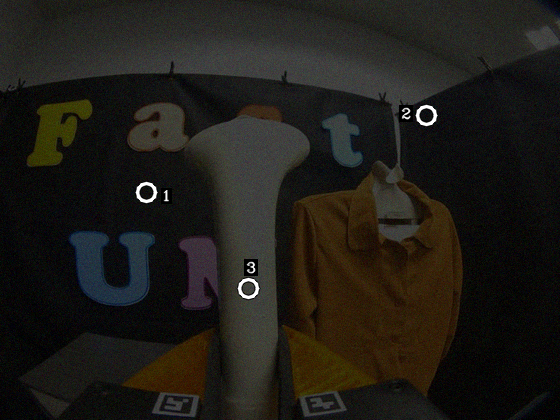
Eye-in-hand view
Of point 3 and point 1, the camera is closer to point 3.
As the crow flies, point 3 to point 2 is 1.407 m.
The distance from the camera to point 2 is 1.141 m.
